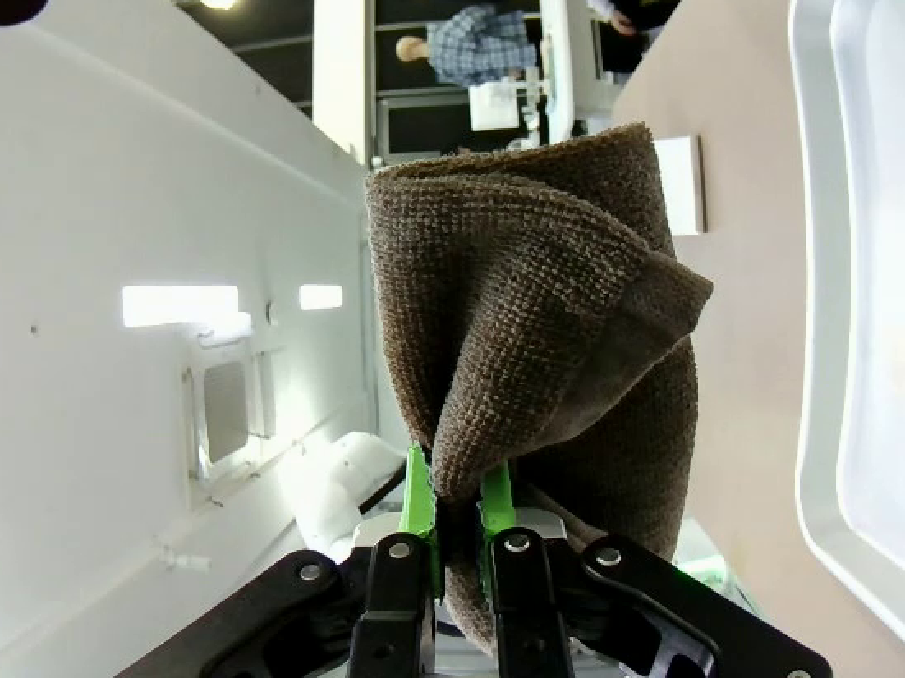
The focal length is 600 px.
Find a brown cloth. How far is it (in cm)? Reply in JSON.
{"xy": [536, 294], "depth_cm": 11.4}
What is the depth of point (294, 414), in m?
4.112
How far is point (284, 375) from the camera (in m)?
3.983
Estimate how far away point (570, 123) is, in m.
1.751
